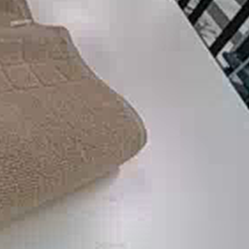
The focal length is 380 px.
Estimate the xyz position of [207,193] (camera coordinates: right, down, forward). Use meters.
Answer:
(0.078, 0.066, 0.403)

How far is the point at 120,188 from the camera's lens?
345 millimetres

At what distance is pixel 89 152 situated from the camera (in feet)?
1.010

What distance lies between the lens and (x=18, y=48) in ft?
1.141

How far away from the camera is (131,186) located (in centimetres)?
35.4

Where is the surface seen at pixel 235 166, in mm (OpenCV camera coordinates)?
(120, 46, 461)

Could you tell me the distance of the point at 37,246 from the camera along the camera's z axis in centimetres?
26.4

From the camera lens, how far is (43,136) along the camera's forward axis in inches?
11.16

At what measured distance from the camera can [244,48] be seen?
274.8 cm

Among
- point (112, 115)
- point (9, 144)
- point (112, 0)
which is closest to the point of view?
point (9, 144)

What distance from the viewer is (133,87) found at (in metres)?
0.473

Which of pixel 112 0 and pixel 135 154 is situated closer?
pixel 135 154

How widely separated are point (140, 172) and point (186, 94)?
0.187 m

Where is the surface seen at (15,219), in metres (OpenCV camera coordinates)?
(-0.077, 0.067, 0.267)

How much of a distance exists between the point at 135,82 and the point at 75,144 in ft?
0.665

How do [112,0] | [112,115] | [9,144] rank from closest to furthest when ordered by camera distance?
1. [9,144]
2. [112,115]
3. [112,0]

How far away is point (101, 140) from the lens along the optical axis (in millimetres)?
324

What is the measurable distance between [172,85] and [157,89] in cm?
3.1

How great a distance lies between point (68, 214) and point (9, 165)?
0.235 ft

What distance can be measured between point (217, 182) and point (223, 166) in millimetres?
30

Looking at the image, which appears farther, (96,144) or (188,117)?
(188,117)

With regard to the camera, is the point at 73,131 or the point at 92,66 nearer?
the point at 73,131

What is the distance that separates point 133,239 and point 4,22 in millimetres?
253
